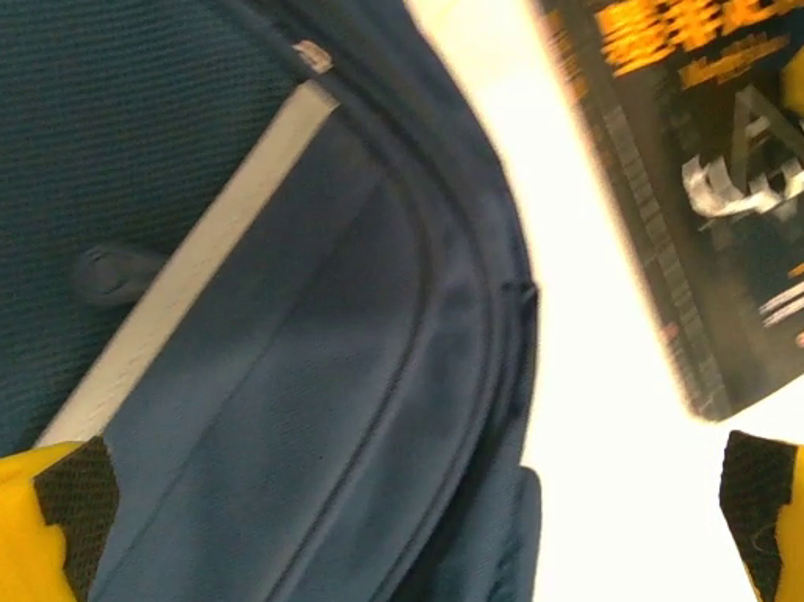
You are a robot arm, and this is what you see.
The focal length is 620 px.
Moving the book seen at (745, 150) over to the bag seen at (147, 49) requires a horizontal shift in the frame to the left.
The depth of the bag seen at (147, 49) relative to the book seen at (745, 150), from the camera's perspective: closer.
